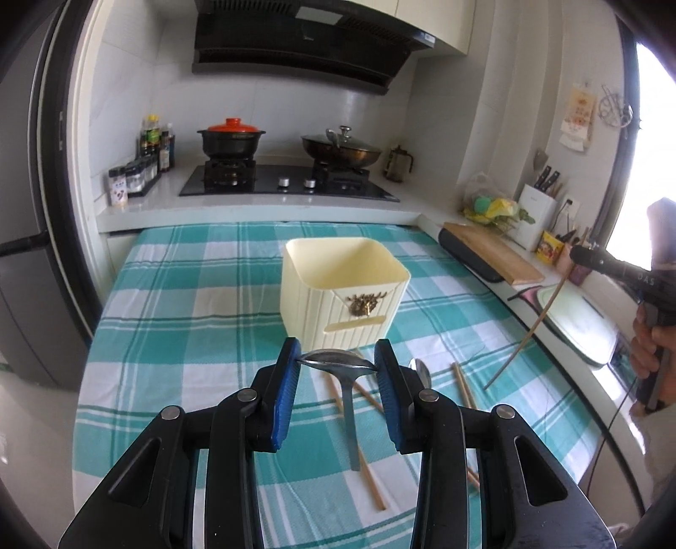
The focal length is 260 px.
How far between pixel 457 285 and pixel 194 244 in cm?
65.1

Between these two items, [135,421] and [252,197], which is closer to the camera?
[135,421]

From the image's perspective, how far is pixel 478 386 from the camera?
0.362 meters

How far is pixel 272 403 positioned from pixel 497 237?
0.953 meters

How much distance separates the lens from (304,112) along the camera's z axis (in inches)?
40.57

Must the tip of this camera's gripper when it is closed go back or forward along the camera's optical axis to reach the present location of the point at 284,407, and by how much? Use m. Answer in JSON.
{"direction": "back", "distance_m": 0.052}

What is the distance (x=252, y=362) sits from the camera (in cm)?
33.7

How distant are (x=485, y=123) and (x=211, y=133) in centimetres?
104.6

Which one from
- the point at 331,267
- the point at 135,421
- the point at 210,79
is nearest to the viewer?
the point at 135,421

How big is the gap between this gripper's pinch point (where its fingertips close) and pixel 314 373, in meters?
0.236

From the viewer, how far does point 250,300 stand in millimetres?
439

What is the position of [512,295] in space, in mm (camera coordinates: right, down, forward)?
(437, 39, 537)

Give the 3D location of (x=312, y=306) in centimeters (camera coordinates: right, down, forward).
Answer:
(-2.8, 3.2, 31.1)

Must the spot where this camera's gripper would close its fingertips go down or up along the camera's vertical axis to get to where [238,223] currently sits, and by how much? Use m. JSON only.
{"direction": "up", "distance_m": 0.185}

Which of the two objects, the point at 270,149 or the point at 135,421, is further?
the point at 270,149

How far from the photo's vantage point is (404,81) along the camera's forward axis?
1050mm

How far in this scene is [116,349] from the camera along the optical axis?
0.281 m

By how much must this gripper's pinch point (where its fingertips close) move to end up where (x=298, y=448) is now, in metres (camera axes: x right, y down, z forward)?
(-0.043, 0.158, 0.121)

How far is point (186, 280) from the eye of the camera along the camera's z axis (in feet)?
1.462

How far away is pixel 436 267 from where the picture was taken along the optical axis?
670mm

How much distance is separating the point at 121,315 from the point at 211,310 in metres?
0.175

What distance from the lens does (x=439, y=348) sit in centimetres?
42.7

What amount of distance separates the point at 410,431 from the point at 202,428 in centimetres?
6.4

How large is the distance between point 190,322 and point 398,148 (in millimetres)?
1203

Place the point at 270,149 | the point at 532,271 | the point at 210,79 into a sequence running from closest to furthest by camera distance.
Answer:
the point at 532,271 < the point at 210,79 < the point at 270,149

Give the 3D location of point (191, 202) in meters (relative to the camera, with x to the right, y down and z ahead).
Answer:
(-0.388, -0.209, 0.606)

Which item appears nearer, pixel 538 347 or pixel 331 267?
pixel 331 267
